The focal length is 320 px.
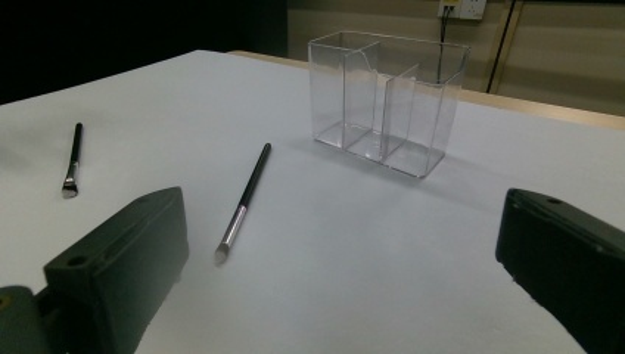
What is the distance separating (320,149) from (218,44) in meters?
0.967

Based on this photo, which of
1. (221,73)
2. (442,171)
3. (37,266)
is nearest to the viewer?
(37,266)

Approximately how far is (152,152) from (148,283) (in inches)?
11.92

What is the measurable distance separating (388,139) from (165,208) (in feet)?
0.757

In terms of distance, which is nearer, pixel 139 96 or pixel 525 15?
pixel 139 96

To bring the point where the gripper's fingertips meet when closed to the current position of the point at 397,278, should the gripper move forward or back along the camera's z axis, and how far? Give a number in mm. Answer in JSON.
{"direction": "forward", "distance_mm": 85}

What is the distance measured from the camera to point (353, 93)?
0.920 feet

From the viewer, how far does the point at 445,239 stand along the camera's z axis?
0.221 m

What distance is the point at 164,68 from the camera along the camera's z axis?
0.586 metres

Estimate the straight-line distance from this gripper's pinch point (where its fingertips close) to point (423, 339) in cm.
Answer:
10.7

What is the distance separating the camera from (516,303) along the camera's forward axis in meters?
0.179

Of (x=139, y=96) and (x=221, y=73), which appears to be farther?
(x=221, y=73)

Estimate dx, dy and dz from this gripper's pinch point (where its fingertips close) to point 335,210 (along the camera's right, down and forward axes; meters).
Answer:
(0.009, 0.020, 0.139)

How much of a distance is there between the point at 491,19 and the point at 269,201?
139.1cm

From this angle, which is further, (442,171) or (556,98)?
(556,98)

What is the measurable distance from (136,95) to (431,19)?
4.254 feet

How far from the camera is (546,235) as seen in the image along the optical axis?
0.223 feet

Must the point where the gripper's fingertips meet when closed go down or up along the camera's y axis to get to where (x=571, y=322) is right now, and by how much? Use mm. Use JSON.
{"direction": "down", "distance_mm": 23}

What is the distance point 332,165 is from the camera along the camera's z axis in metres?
0.303

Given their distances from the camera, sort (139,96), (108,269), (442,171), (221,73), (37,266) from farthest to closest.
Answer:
(221,73)
(139,96)
(442,171)
(37,266)
(108,269)

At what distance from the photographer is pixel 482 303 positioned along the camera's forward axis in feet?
0.592

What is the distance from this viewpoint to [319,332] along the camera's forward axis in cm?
17.1

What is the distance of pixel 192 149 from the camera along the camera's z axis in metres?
0.337

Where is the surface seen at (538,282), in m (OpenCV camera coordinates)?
(0.051, 0.024, 0.072)

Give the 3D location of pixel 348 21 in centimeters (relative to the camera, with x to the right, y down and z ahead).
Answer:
(17.9, -75.8, 156.4)

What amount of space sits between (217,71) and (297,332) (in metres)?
0.493

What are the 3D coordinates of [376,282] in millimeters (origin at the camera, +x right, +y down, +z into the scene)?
(39, 65, 196)
